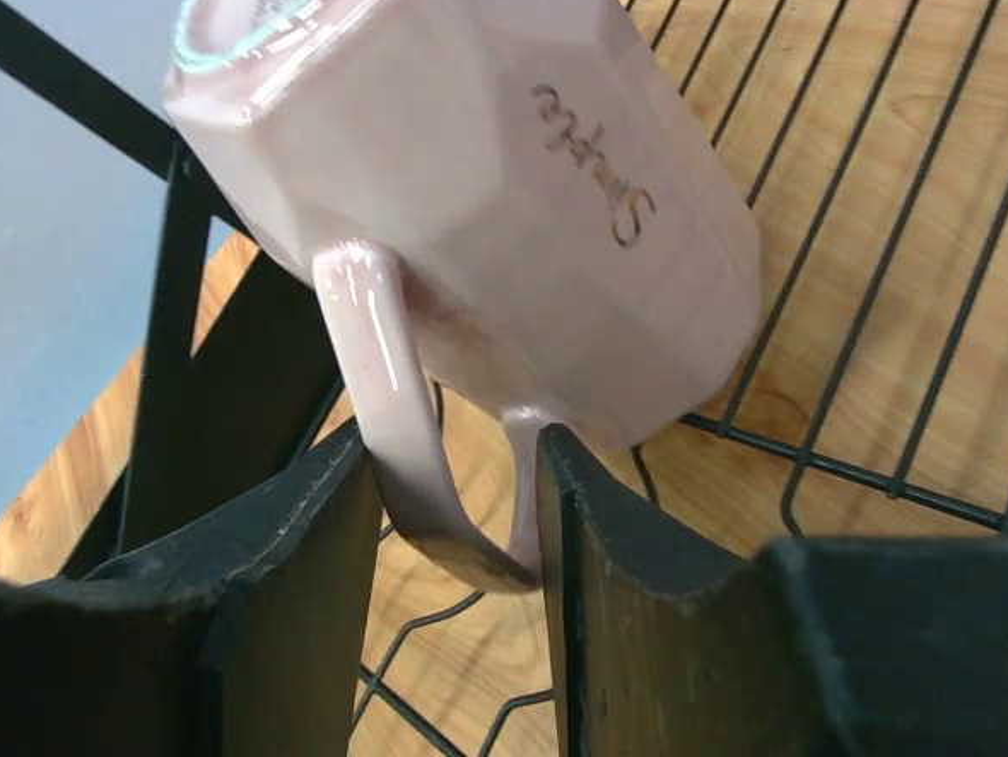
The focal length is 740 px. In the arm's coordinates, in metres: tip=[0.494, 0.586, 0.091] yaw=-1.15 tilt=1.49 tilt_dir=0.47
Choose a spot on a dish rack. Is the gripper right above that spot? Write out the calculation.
Dish rack: at (257, 385)
Going straight down, the gripper lands at: (458, 431)
Error right in the picture ≈ -0.097 m
Error up in the picture ≈ 0.053 m
Picture right, in the arm's axes = (cos(yaw), sin(yaw)) = (cos(-1.15), sin(-1.15)) = (0.408, -0.913)
Picture up, in the arm's axes = (-sin(yaw), cos(yaw)) = (0.913, 0.408)
Move = error right × picture right + error up × picture up = -0.097 × (0.408, -0.913) + 0.053 × (0.913, 0.408) = (0.009, 0.110) m
Goal = tip + move = (0.494, 0.586) + (0.009, 0.110) = (0.503, 0.696) m
Length of the move = √(0.009² + 0.110²) = 0.110 m
Lined up (within 0.02 m)? 0.110 ≥ 0.02, so no
